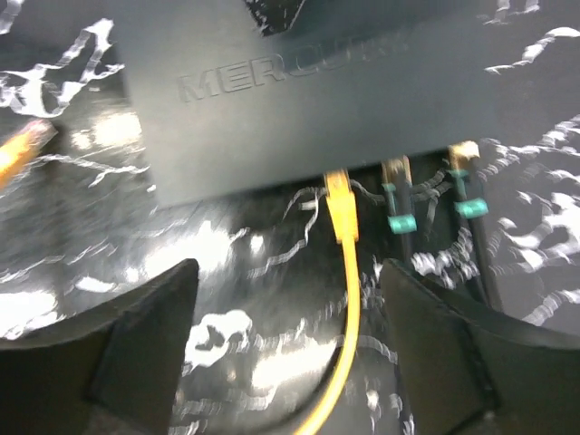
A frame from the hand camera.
Verify: TCP axis passes within 1.6 inches of the plug at (338, 195). (Y/N)
=> Y
The switch port at (333, 164): left or right of the hand?
=> right
if the hand moves 3 inches straight ahead, does it still fall short of the plug at (338, 195)
(Y/N)
=> N
How far is the switch port at (333, 164) in front of your fingers, counting only the gripper's forward direction in inches? Leave out the unit.
=> 1.6
